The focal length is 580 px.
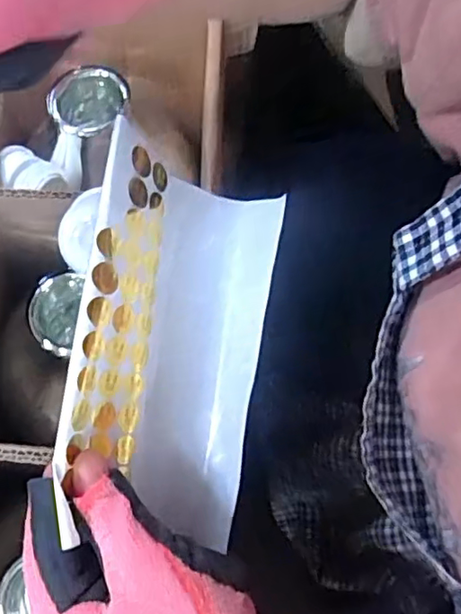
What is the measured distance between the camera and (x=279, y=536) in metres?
0.57

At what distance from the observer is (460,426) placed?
28.3 centimetres

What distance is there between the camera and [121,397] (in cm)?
23.1

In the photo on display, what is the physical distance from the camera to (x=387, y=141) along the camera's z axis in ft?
1.82

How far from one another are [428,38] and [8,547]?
348 millimetres

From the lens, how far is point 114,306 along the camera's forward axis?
0.725 feet

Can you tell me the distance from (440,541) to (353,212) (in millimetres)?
339

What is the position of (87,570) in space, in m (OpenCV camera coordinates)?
(-0.052, 0.095, 0.195)

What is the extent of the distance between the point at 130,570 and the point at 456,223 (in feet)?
0.67

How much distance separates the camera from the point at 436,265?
28.9cm

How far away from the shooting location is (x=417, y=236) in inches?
11.90

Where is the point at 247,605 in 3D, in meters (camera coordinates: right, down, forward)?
(0.005, 0.113, 0.210)

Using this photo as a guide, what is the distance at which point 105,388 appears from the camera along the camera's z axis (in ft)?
0.73

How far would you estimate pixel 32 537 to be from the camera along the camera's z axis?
0.19 metres

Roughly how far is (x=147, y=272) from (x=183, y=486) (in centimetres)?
9.8

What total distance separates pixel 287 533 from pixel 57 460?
42.3 cm

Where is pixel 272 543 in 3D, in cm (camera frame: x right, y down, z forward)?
(3.8, 23.8, 56.3)
